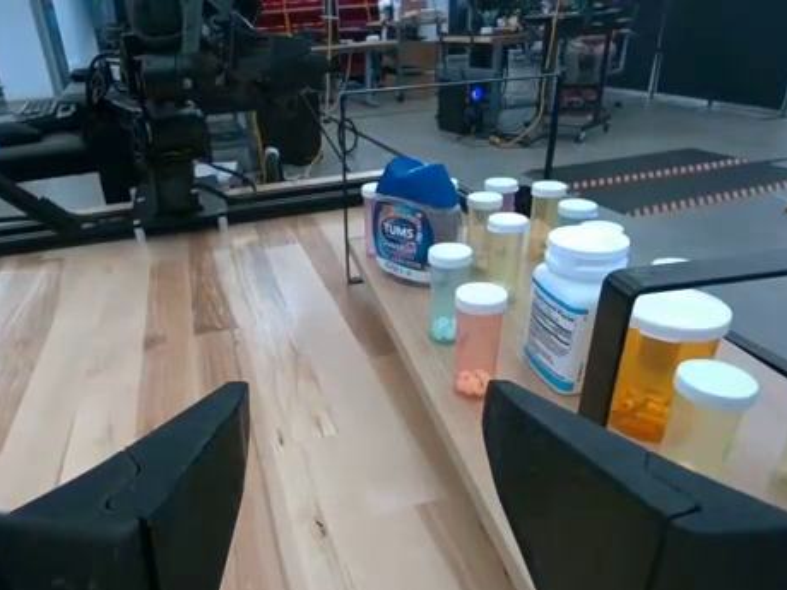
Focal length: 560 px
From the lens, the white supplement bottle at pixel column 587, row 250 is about 11 inches away.
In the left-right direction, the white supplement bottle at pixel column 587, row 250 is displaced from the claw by 5 inches to the right.
